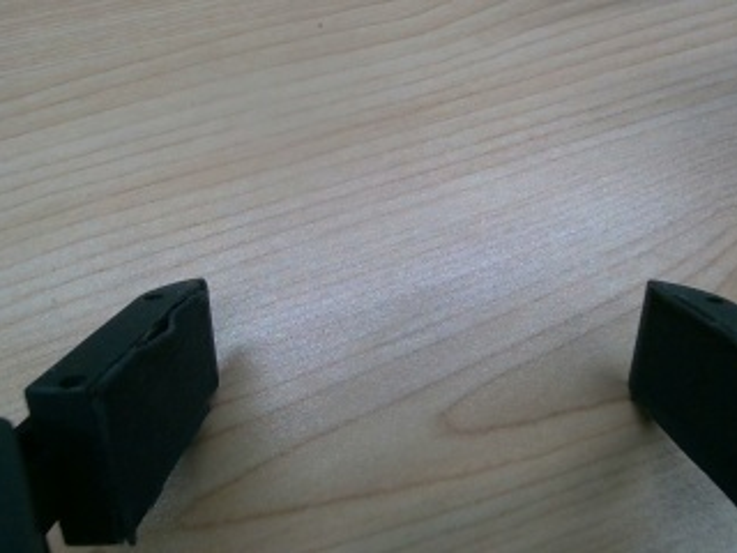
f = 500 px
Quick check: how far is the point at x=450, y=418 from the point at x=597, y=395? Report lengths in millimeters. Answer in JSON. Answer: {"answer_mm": 30}
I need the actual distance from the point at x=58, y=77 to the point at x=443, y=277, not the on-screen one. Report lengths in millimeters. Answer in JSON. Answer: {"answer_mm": 124}
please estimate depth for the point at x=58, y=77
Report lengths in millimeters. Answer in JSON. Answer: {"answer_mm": 142}
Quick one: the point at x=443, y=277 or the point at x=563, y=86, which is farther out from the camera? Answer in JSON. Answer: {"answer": "point at x=563, y=86"}
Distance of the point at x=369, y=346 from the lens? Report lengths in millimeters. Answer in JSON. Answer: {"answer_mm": 105}
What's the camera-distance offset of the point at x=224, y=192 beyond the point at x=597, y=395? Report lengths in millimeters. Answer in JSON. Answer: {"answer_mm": 23}
